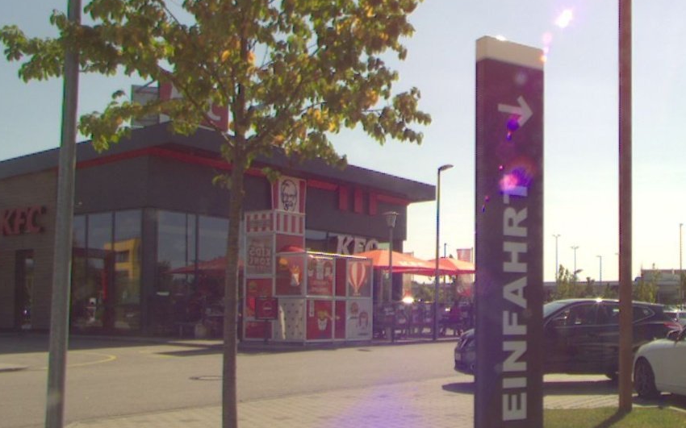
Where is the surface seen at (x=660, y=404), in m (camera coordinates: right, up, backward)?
(4.84, -2.78, -11.43)

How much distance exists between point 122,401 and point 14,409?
1421mm

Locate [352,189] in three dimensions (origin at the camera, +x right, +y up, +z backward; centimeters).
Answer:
(47, 99, -3462)

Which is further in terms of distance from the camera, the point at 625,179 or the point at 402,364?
the point at 402,364

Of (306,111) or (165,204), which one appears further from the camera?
(165,204)

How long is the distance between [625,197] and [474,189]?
225 inches

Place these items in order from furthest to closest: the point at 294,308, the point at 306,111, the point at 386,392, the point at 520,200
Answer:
1. the point at 294,308
2. the point at 386,392
3. the point at 306,111
4. the point at 520,200

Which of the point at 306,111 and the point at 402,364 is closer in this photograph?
the point at 306,111

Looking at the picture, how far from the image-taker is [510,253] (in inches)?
203

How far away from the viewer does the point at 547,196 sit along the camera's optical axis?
213 inches

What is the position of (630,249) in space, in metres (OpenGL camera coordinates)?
(3.78, -0.43, -10.01)

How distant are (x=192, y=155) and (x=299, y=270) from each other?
292 inches

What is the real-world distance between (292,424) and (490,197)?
5385mm

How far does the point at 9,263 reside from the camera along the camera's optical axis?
104 ft

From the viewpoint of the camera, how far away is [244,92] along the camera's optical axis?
658 cm

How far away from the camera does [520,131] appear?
5306 millimetres

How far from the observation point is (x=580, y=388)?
1390 cm

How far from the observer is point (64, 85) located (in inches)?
252

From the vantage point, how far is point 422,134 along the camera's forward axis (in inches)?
281

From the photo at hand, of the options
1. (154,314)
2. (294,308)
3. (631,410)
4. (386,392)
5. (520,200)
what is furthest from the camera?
(154,314)

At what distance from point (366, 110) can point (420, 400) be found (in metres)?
7.08

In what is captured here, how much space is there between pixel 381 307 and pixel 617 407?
60.5ft

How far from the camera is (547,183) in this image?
541 centimetres
